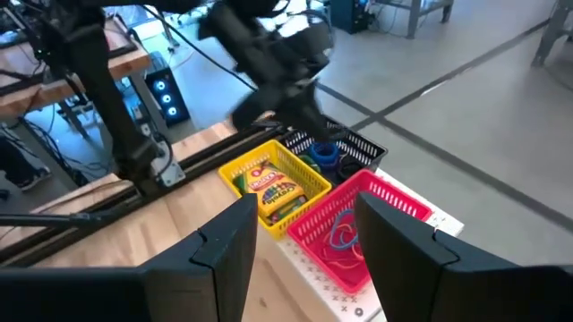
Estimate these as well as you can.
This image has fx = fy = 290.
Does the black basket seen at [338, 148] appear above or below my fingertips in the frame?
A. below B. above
B. above

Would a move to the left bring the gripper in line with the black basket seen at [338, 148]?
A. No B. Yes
A. No

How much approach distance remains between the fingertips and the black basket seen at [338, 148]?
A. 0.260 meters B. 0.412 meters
B. 0.412 meters

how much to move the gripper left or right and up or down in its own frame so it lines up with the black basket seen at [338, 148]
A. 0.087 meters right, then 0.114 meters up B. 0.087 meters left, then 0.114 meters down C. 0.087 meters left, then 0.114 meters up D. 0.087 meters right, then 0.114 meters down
D. 0.087 meters right, then 0.114 meters down

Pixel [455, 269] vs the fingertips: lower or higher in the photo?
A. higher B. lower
B. lower

